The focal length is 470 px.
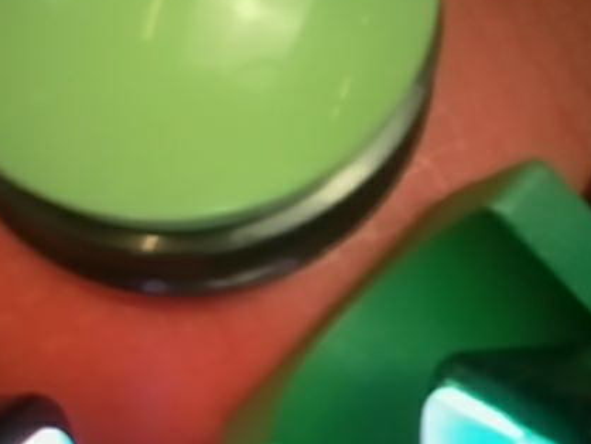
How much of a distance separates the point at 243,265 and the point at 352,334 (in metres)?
0.020

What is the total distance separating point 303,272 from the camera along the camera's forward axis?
0.287 feet

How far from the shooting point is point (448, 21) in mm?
101

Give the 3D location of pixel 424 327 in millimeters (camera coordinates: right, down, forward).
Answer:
(21, 17, 75)

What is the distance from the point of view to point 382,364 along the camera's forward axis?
7.3 centimetres

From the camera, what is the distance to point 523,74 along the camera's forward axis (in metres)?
0.102

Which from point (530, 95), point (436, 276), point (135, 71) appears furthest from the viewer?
point (530, 95)

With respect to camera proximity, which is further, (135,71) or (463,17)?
(463,17)

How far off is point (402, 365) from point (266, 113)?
0.145 feet

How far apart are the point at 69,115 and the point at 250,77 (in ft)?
0.072

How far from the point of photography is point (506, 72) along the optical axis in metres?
0.101

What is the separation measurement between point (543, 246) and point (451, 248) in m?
0.013

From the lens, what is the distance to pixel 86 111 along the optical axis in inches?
2.10

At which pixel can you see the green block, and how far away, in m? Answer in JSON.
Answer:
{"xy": [396, 393], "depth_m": 0.072}

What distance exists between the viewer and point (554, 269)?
0.065 meters

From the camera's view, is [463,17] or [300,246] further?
[463,17]

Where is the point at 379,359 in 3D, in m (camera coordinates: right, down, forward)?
(0.013, 0.022, 0.073)

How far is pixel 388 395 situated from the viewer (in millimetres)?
72
